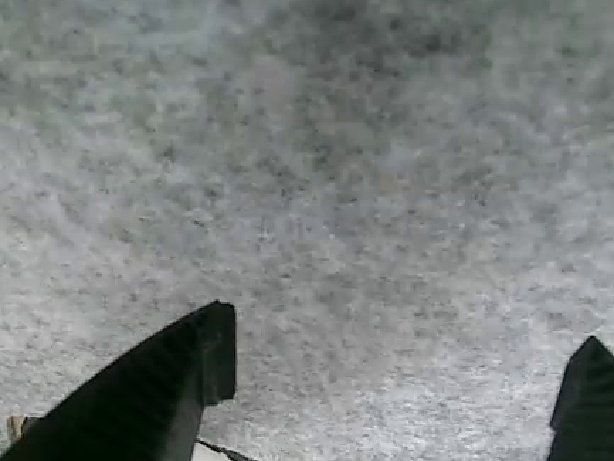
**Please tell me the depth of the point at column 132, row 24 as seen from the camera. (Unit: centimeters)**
Looks like 11.2 centimeters.

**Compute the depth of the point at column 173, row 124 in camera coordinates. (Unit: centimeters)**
Roughly 12.7 centimeters.

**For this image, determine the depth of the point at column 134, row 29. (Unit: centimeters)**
The depth is 11.3 centimeters.

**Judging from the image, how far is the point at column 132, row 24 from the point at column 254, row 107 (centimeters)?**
2.6 centimeters

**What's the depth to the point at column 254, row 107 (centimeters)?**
Roughly 12.2 centimeters.

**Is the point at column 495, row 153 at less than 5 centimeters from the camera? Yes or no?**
No.

